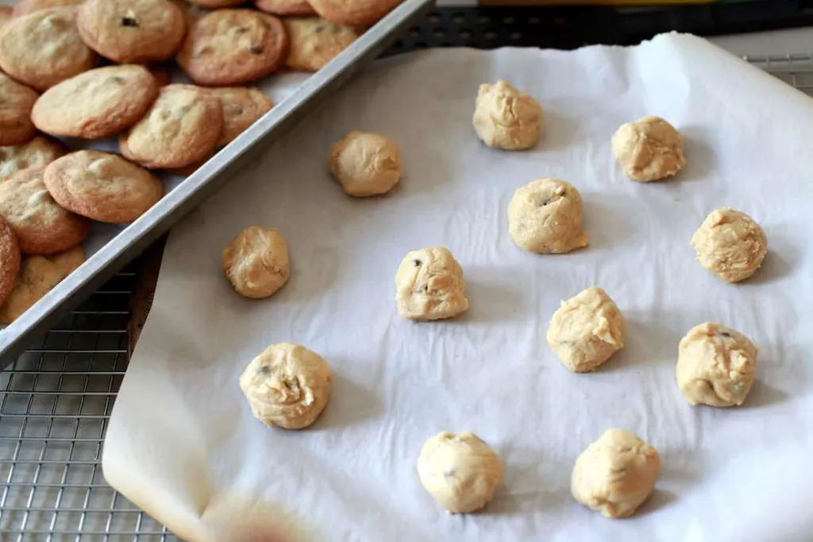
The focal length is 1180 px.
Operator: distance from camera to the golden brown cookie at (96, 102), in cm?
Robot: 58.3 cm.
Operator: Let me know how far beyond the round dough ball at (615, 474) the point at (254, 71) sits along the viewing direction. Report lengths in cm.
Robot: 11.2 cm.
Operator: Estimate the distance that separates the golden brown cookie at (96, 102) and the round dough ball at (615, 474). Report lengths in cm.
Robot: 30.8 cm.
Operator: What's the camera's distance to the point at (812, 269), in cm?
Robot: 56.3 cm.
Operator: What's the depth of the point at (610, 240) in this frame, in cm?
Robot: 58.4 cm.
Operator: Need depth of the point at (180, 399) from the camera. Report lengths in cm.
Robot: 54.2 cm.
